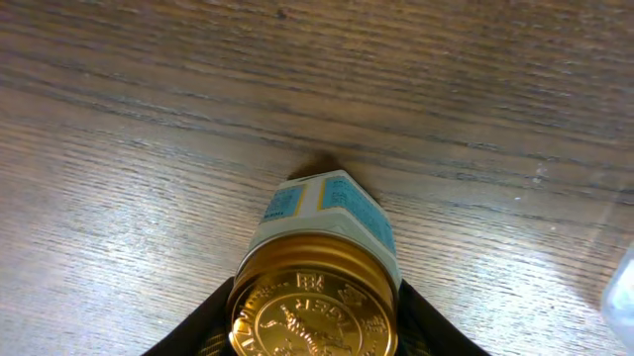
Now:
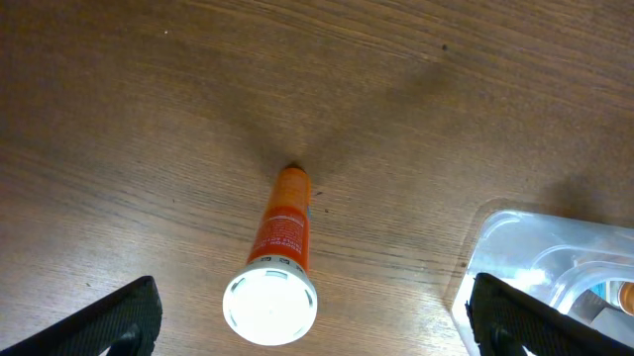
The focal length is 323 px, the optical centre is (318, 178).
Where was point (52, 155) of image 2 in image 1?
out of view
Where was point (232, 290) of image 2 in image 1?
moved
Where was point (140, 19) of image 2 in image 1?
out of view
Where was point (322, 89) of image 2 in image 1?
out of view
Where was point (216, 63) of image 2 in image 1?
out of view
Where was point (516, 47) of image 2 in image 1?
out of view
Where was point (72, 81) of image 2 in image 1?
out of view
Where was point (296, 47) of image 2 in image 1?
out of view
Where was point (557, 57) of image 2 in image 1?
out of view
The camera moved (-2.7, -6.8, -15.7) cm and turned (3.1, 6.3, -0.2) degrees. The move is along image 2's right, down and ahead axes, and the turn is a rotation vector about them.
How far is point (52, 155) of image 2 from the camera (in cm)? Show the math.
In image 1: out of view, so can't triangulate
Estimated depth ~ 24.1 cm
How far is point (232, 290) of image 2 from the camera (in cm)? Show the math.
In image 1: it moved, so can't triangulate
Estimated depth ~ 11.4 cm
